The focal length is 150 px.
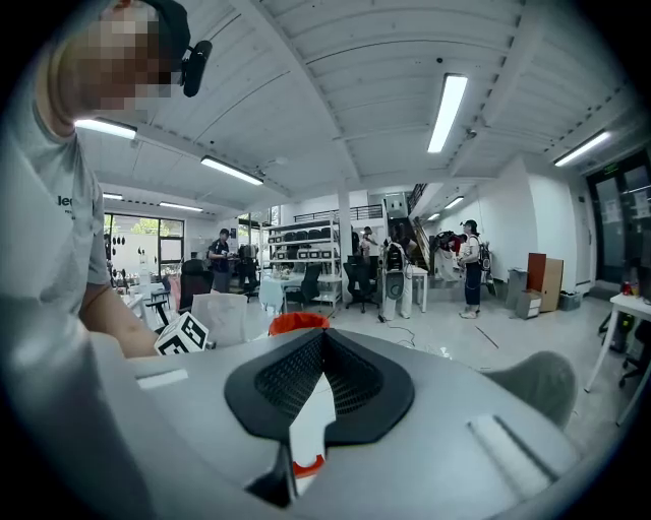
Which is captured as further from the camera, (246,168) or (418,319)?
(246,168)

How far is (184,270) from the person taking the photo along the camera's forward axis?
1368mm

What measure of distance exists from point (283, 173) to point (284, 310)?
9.444 feet

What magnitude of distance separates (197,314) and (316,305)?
2.665m

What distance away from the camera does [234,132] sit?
67.22 inches

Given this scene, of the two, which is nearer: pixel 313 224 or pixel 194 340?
pixel 194 340

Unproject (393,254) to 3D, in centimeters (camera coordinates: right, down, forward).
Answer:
(112.0, 3.1, 239.2)

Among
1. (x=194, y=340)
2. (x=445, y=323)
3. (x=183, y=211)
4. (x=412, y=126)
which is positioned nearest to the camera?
(x=194, y=340)

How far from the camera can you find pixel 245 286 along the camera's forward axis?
13.221ft

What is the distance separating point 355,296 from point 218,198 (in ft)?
15.399

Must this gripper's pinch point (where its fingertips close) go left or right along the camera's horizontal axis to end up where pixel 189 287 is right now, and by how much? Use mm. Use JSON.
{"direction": "left", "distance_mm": 1499}

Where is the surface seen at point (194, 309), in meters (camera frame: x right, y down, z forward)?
(-0.920, 0.404, 0.869)

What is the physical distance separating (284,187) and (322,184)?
3.422ft

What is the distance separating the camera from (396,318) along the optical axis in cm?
240.8

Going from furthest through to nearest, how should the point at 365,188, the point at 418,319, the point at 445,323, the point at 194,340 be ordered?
the point at 365,188 → the point at 418,319 → the point at 445,323 → the point at 194,340

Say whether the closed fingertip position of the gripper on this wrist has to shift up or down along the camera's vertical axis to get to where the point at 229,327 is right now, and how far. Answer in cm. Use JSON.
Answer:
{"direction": "down", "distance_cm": 45.7}

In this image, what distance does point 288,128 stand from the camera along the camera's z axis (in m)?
1.820

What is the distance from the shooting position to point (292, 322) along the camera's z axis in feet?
1.727

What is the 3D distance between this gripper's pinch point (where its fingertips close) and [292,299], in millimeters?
2718

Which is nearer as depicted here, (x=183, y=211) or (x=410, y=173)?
(x=410, y=173)

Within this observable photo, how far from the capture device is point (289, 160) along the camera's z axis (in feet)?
8.811

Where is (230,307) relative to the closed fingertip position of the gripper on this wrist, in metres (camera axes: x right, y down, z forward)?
(-0.640, 0.325, 0.828)

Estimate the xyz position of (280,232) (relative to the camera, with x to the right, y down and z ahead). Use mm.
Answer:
(-1202, -558, 4085)

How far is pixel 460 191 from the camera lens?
11.476ft

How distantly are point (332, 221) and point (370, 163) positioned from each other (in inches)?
57.83

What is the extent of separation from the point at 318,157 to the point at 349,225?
1.655 meters

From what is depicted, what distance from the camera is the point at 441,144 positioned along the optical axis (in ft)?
4.736
